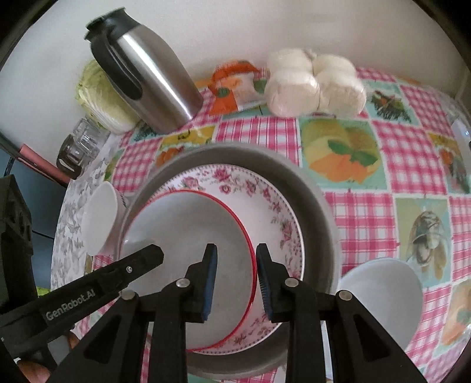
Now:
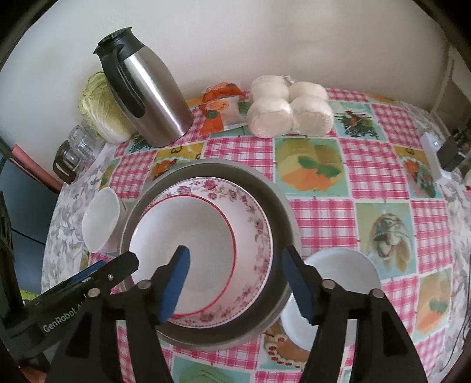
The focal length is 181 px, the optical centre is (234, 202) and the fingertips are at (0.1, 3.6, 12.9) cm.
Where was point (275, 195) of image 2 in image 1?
[306, 187]
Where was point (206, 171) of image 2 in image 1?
[217, 157]
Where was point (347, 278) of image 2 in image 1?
[392, 292]
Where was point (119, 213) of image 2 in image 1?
[116, 210]
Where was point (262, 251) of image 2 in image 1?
[289, 262]
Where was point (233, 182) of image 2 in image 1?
[252, 170]
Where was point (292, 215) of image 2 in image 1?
[329, 213]
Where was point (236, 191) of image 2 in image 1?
[256, 183]
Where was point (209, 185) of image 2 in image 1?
[221, 175]
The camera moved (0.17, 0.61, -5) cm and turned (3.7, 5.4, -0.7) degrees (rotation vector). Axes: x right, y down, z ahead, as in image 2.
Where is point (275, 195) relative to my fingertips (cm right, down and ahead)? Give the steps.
Match in image 1: (306, 187)
Lens distortion: too large to triangulate
Estimated depth ≈ 19.4 cm
Right of the camera = (x - centre x) × depth / focal length = (275 - 234) × 19.4 / 181 = 4.4 cm
Down from the camera = (y - centre y) × depth / focal length = (195 - 202) × 19.4 / 181 = -0.8 cm
From the fingertips = (right, down, depth) - fingertips = (4.4, -0.8, 19.4) - (0.1, 3.6, 12.9) = (4.3, -4.4, 6.5) cm
Is that point where the fingertips would close? no
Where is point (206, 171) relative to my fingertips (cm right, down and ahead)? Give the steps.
Match in image 1: (217, 157)
Lens distortion: small
Without the rotation = (217, 157) rotated by (-3.7, -5.4, 0.7) degrees = (200, 168)
Shift in x = 200 - 206 = -6 px, too small to triangulate
Estimated depth ≈ 23.2 cm
Right of the camera = (x - centre x) × depth / focal length = (206 - 234) × 23.2 / 181 = -3.6 cm
Down from the camera = (y - centre y) × depth / focal length = (171 - 202) × 23.2 / 181 = -4.0 cm
From the fingertips = (right, down, depth) - fingertips = (-3.6, -4.0, 23.2) - (0.1, 3.6, 12.9) = (-3.7, -7.6, 10.3) cm
Is that point where the fingertips would close? no
